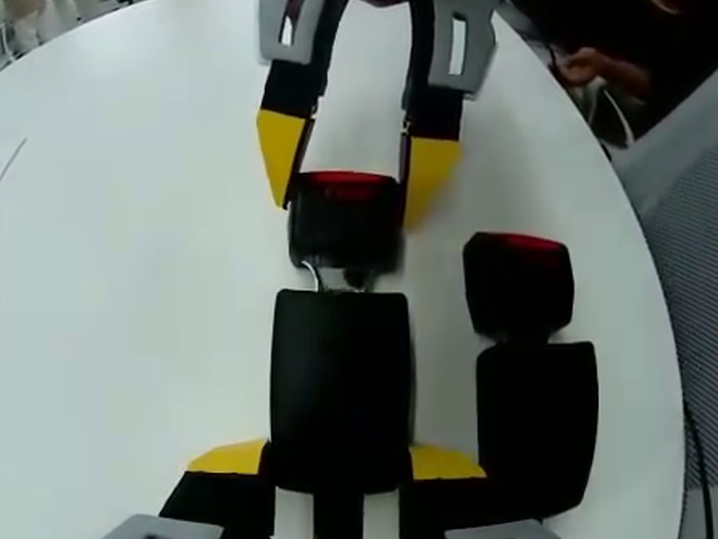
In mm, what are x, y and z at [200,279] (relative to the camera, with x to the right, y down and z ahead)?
(-78, 5, 157)

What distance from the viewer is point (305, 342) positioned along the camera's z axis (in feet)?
0.39

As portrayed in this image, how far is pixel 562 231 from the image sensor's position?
192 mm

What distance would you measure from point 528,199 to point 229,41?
12.17 inches

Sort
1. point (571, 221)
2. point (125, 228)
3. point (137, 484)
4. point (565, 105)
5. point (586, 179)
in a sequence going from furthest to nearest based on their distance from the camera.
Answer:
point (565, 105), point (586, 179), point (571, 221), point (125, 228), point (137, 484)

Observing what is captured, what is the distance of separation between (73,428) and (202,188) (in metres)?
0.15

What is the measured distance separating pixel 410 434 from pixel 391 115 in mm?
199

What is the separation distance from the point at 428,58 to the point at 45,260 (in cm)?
24.7

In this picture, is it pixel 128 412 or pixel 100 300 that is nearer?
pixel 128 412

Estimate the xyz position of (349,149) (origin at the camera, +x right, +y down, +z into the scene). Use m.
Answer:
(-0.005, -0.075, 0.203)

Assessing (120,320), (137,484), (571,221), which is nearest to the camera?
(137,484)

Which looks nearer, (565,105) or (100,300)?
(100,300)

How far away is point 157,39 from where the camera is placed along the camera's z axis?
283mm

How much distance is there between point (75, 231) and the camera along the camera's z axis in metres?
0.16

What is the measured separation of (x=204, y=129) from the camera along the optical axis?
0.673ft

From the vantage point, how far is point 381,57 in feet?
0.86

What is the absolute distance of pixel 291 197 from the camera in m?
0.16

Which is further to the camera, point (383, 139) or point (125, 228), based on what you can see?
point (383, 139)

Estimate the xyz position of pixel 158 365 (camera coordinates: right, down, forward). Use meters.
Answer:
(-0.093, 0.045, 0.136)

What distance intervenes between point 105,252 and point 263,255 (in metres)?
0.10

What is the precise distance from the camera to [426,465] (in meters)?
0.09

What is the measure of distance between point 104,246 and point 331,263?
0.14 metres

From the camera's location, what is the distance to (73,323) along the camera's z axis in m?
0.14
